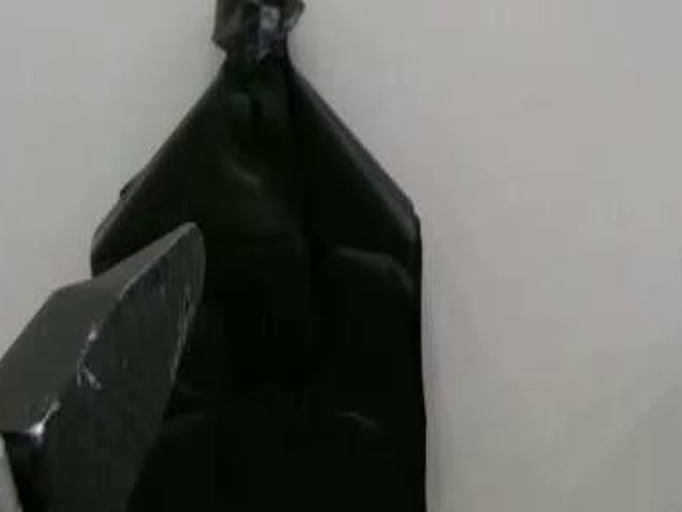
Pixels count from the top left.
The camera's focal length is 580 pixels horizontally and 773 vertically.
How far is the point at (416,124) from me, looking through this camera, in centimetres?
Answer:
The point at (416,124) sits about 51.7 centimetres away.
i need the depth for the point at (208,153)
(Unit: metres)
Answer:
About 0.507 metres from the camera.
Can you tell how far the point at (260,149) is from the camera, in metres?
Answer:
Depth: 0.504 metres.
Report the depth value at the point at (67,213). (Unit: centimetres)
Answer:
It's roughly 56.7 centimetres from the lens.
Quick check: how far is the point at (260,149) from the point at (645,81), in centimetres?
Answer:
Around 34.1 centimetres.
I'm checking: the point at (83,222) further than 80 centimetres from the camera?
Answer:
nope
